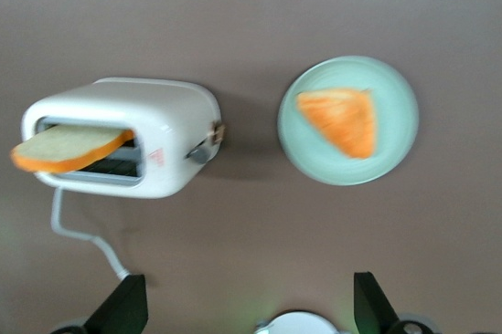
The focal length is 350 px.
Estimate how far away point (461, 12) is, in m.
0.475
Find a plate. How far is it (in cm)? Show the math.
Position in the image: (315, 157)
Edges: (278, 120), (418, 120)
Apparent span = 418 − 278 = 140 px
True span ≈ 20.9 cm
Distance = focal length × true span ÷ apparent span = 350 × 20.9 ÷ 140 = 52.2 cm
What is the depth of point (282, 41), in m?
0.525
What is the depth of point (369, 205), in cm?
59.4
